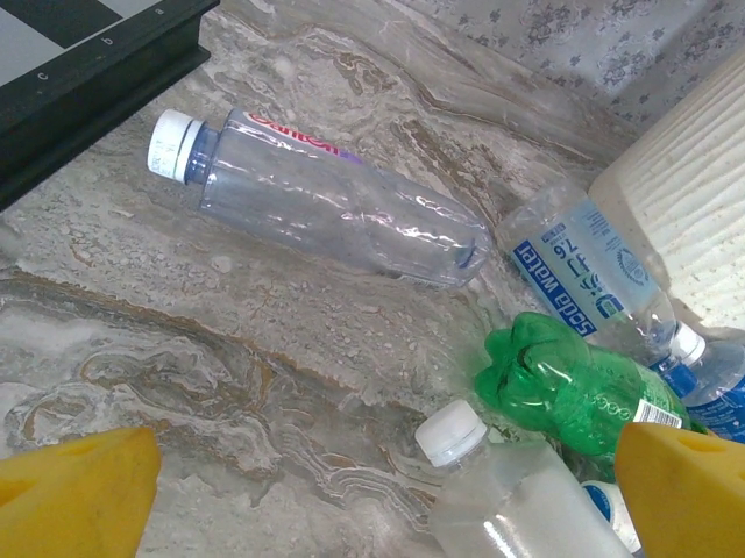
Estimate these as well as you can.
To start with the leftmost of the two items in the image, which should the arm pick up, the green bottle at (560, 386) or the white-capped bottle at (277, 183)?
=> the white-capped bottle
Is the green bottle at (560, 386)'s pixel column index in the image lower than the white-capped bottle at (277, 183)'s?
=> no
